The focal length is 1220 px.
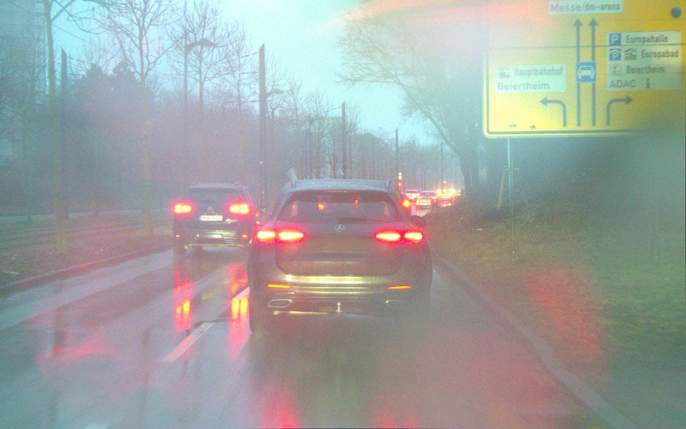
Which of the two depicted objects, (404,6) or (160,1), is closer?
(404,6)

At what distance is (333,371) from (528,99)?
10.4 meters

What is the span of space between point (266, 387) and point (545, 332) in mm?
2882

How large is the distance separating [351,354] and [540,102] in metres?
10.3

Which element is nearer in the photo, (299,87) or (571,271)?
(571,271)

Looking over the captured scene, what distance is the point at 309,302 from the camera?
11.5 meters

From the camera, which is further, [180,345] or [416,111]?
[416,111]

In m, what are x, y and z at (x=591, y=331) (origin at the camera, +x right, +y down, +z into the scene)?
(2.42, 1.17, 11.81)

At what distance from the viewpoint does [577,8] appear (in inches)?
809

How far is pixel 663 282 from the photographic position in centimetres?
1582

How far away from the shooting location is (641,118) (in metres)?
20.5

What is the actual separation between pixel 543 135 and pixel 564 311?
7710 mm

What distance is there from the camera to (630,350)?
10978 mm

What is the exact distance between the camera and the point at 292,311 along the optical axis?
11.4 m

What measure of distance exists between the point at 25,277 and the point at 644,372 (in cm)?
1115

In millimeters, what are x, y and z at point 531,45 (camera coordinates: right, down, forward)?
(3225, -2765, 20695)

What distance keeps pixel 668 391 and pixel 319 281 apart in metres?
3.52

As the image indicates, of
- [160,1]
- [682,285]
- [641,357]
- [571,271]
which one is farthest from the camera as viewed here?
[160,1]

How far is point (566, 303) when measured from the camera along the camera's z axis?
14.1 m

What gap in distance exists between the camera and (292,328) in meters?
11.4

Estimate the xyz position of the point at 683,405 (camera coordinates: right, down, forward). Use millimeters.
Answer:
(2431, 1377, 8679)

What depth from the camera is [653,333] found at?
11.7m

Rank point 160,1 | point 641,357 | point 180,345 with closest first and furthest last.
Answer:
point 641,357
point 180,345
point 160,1
